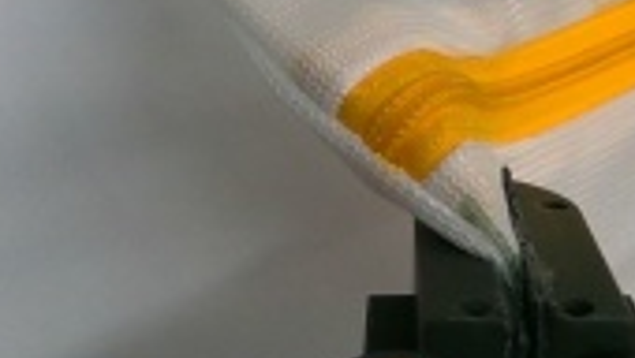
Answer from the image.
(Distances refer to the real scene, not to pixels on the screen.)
Straight-line distance, pixel column 158, row 210 to pixel column 465, row 218: 2 inches.
The camera is separated from pixel column 229, row 147 by 6 inches.
Between pixel column 465, row 218 and pixel column 84, row 31, the lens is nearest to pixel column 465, row 218.
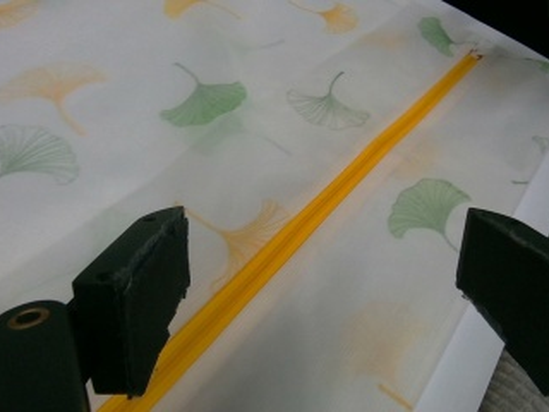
Straight-line distance, pixel column 328, row 169 to pixel column 244, row 24: 6 inches.
The camera is separated from pixel column 328, row 169 by 8 inches.
Between pixel column 319, row 186 and pixel column 139, row 249, the lens is nearest to pixel column 139, row 249.
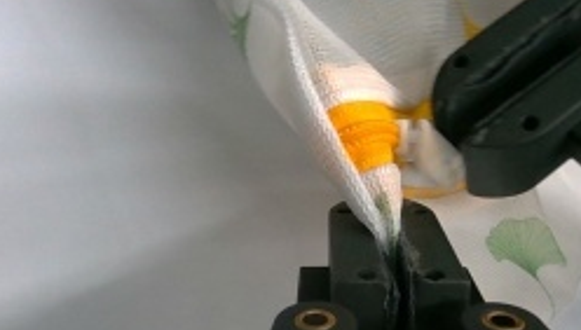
Straight-line distance, pixel column 78, row 31 to pixel column 366, row 165: 4 inches.
The camera is separated from pixel column 197, row 29 by 7 inches.
Between pixel column 366, row 165 and pixel column 197, row 106, the lens is nearest to pixel column 366, row 165.
